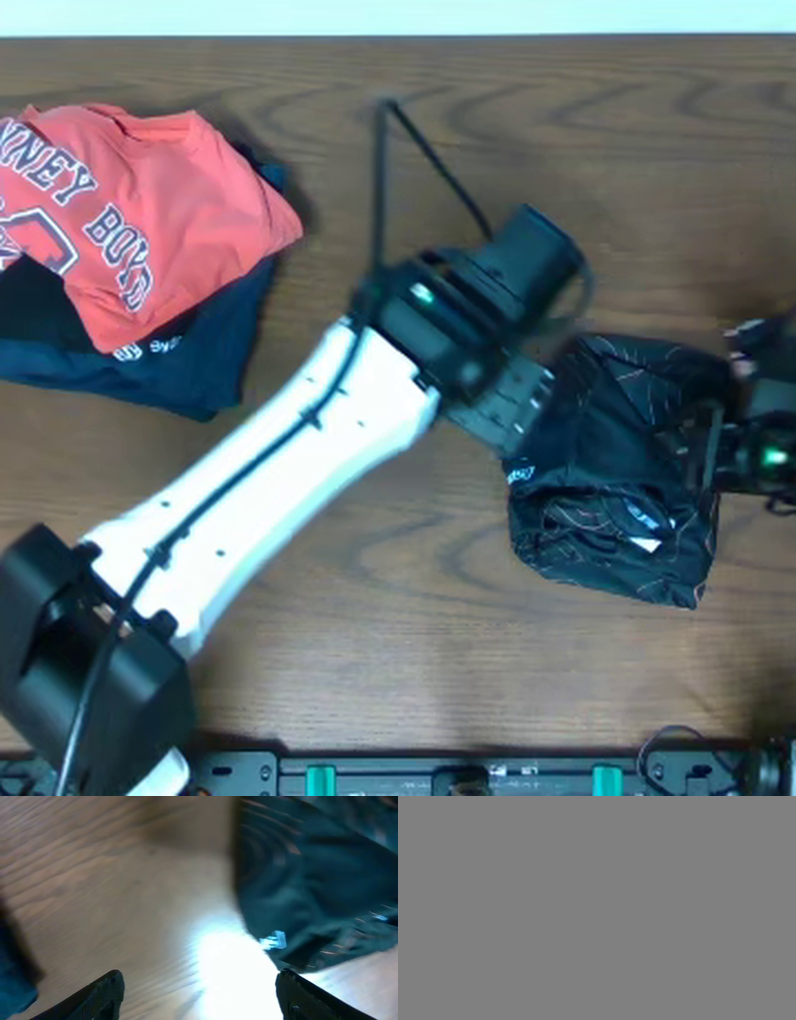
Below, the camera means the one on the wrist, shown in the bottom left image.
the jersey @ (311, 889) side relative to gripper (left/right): Right
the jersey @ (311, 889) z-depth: 22.4 centimeters
